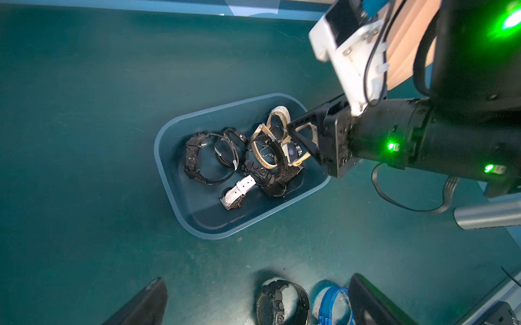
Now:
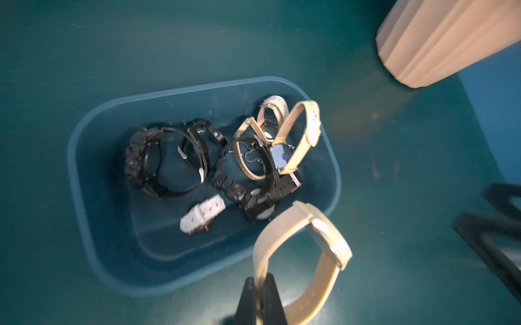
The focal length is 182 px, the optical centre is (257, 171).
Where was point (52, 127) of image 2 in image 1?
[124, 142]
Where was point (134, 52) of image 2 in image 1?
[173, 85]
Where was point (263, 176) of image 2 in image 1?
[275, 165]
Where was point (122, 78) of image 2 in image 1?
[166, 104]
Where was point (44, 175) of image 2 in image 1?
[122, 176]
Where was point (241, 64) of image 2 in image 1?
[248, 86]
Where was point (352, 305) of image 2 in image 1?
[353, 258]
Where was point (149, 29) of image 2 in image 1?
[181, 68]
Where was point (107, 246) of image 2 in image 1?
[181, 213]
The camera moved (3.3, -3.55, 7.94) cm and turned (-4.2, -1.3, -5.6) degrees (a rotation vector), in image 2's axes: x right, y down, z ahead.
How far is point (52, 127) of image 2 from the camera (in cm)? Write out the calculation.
Match in image 1: (124, 142)
Lens distortion: small
With the camera's turn undone = (124, 142) rotated by (4.2, 1.3, 5.6) degrees = (132, 116)
Disparity in x = 132 - 52 = 80 px
Pixels from centre = 132 - 257 = -125 px
Depth = (focal length × move right - pixels from centre × move ahead) / disparity = (182 × 3.3 - (-125) × 7.94) / 80 = (600.6 - (-992.5)) / 80 = 1593.1 / 80 = 19.9 cm
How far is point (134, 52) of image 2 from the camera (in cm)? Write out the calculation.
Match in image 1: (173, 85)
Lens distortion: small, but non-square pixels can throw off triangulation
Depth ≈ 23.9 cm
